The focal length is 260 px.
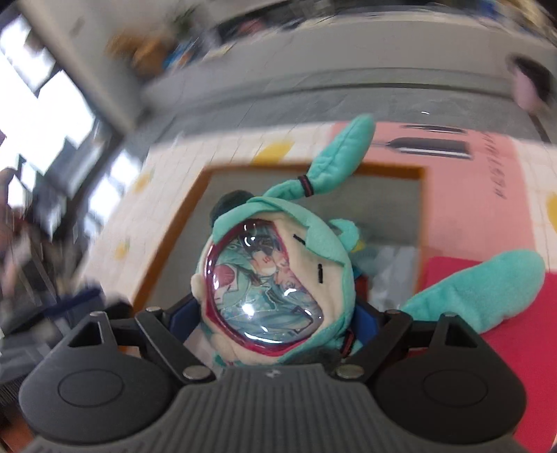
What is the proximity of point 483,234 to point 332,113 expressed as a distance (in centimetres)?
107.9

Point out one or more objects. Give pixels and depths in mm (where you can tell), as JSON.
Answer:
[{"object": "clear round face window", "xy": [275, 286]}, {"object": "pink panel", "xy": [484, 174], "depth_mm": 252}, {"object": "box", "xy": [303, 171]}, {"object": "red cloth", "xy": [522, 348]}]

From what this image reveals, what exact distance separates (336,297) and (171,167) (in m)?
0.61

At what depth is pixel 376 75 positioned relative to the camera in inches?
46.32

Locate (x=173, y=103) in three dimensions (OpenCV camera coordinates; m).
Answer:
(-0.840, -1.087, 1.865)

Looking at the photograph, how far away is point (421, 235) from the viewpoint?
25.7cm

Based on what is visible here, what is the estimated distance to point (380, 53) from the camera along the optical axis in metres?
1.06

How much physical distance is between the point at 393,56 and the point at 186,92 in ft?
4.87

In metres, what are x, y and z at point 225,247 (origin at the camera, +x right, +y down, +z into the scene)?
(-0.021, 0.005, 0.110)

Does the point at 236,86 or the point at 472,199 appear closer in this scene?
the point at 472,199

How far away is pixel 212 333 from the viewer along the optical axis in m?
0.10

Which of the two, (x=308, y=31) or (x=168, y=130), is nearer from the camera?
(x=308, y=31)

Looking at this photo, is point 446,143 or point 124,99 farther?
point 124,99

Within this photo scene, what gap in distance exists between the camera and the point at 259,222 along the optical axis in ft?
0.36

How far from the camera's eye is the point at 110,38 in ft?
4.72

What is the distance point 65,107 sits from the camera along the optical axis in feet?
5.19

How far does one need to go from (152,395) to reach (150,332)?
2.8cm

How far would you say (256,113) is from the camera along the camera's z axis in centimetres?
143.8
